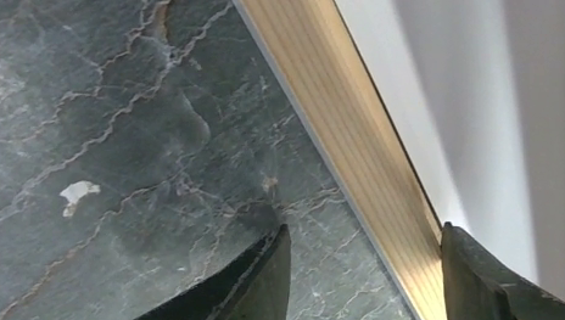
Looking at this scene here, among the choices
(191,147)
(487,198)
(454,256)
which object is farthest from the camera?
(487,198)

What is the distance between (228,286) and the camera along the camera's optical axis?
0.100 meters

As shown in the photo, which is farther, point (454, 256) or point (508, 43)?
point (508, 43)

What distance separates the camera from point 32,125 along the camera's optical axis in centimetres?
12.7

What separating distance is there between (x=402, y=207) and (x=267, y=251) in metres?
0.054

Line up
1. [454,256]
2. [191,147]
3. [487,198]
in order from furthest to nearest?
[487,198]
[191,147]
[454,256]

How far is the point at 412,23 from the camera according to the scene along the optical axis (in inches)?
5.34

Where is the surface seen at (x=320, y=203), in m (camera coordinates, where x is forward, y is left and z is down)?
(0.153, -0.011, 0.013)

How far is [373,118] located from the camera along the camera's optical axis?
5.68 inches

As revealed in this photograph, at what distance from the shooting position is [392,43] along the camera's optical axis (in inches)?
5.39

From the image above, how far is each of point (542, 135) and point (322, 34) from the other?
8.1cm

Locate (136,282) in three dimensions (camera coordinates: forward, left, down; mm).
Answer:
(150, 38, 33)

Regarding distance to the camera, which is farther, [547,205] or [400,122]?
[547,205]

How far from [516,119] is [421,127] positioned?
0.033 metres

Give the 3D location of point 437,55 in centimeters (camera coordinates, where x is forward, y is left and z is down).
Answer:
(14.0, -4.3, -2.9)

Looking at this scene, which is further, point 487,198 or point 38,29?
point 487,198

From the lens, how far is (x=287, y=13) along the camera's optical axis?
12.8 cm

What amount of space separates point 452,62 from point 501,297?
0.076 meters

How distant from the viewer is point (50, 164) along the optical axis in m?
0.132

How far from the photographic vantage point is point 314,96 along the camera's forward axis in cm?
13.8

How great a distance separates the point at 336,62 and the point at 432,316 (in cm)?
10.1

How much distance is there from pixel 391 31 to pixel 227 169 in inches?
2.21

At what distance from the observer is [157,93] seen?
0.130 meters
